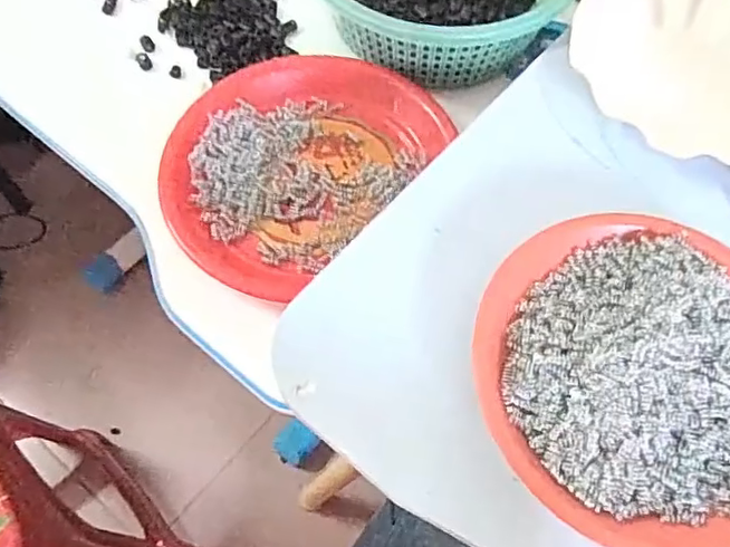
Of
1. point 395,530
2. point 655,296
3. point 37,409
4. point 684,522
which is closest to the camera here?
point 684,522

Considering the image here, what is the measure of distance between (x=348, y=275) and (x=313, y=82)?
0.766ft

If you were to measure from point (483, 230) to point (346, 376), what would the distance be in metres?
0.133

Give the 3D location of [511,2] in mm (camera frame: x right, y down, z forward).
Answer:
(133, -244, 574)

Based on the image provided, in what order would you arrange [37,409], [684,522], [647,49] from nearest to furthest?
[684,522] < [647,49] < [37,409]

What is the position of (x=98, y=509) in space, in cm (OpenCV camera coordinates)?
(-39.1, 34.8, 94.1)

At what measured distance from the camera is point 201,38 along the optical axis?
0.576m

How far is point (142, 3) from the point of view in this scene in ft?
1.958

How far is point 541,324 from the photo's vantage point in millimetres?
367

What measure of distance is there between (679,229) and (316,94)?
310 mm

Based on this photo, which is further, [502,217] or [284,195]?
[284,195]

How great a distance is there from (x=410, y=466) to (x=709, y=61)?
0.380 m

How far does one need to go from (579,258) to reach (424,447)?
0.490ft

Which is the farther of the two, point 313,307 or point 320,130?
point 320,130

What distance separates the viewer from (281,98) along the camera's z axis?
54.3cm

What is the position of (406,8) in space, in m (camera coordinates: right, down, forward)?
(0.036, -0.227, 0.546)

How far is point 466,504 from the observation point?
339 mm

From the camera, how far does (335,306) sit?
0.381 m

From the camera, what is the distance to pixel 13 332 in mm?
1117

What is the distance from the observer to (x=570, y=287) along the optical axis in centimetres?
38.0

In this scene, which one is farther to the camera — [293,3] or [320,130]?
[293,3]

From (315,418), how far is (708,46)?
0.409 m

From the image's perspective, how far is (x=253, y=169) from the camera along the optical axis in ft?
1.650
